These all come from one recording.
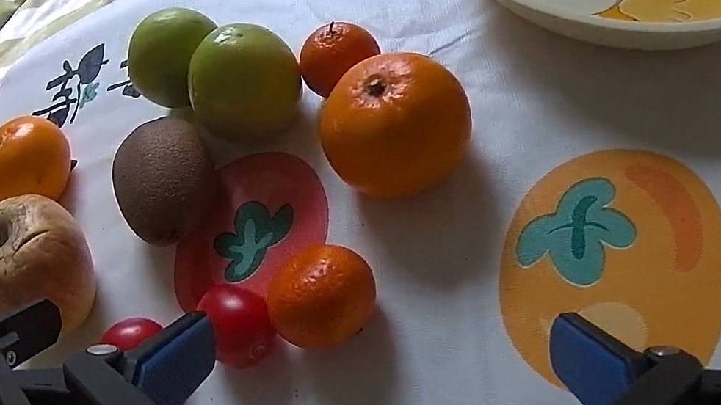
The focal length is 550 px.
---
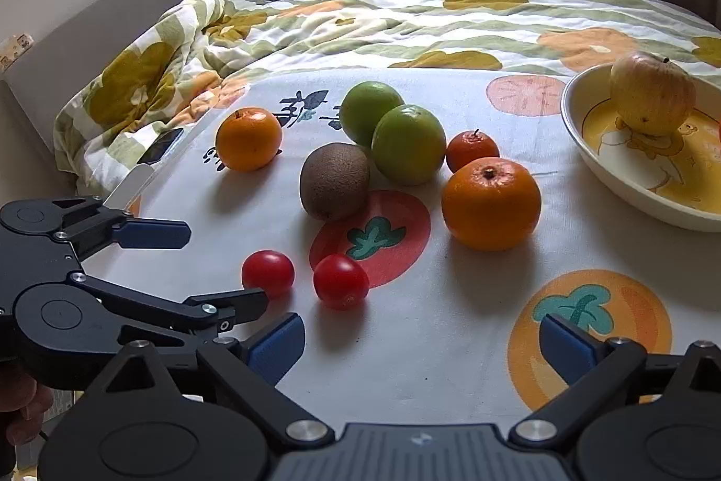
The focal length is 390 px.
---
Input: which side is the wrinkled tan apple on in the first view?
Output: left
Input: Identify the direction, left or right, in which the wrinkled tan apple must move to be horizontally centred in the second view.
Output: left
